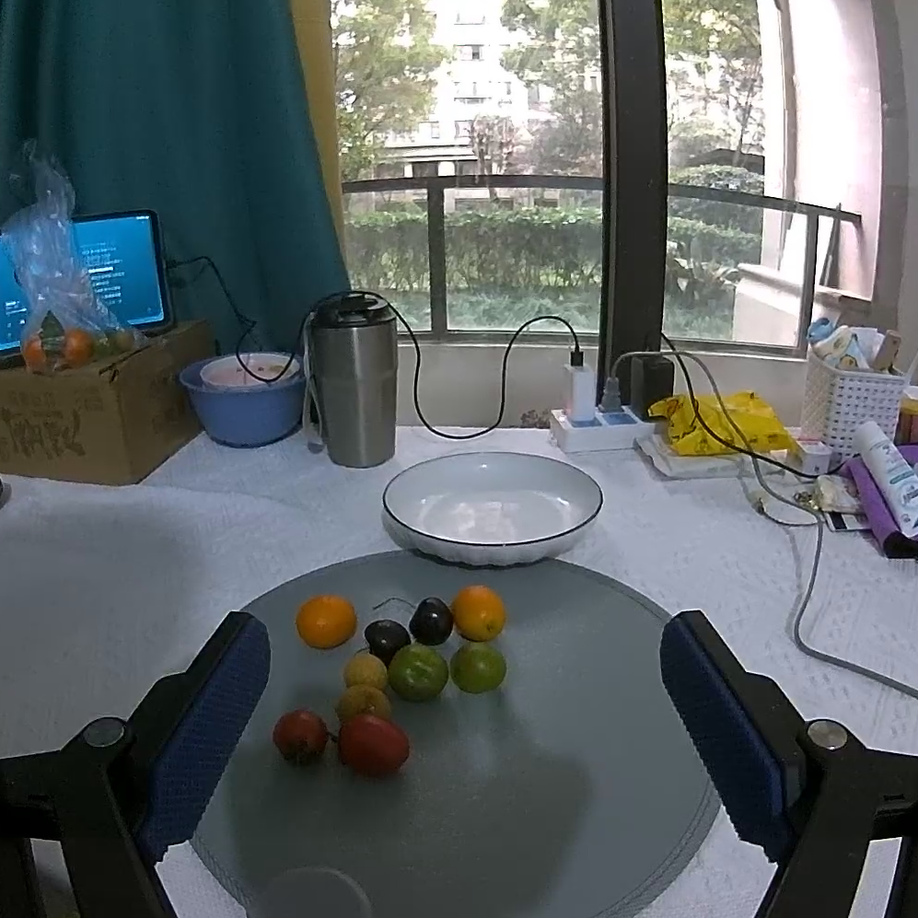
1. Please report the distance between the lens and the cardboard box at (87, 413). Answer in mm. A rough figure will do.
489
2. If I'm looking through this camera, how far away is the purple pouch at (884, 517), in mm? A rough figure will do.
389
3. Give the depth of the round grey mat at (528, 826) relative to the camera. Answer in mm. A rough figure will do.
217
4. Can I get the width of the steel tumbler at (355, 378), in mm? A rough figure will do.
91
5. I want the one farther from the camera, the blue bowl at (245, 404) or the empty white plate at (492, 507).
blue bowl
